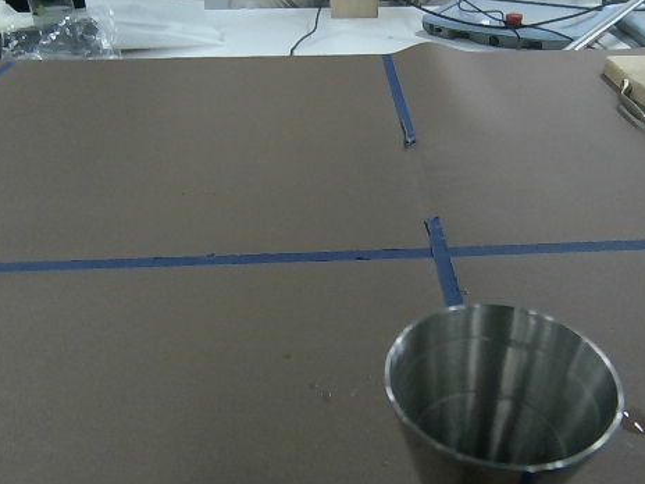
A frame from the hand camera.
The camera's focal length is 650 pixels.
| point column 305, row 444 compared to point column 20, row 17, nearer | point column 305, row 444 |
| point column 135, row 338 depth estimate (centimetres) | 32 |
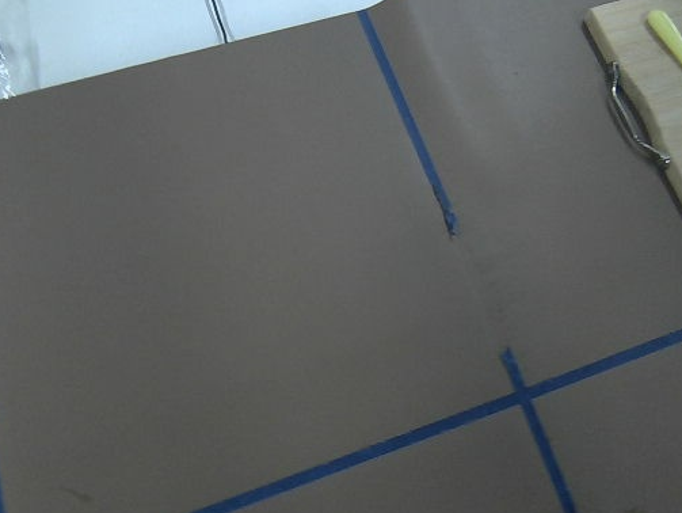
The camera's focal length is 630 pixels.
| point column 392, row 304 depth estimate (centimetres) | 53 |
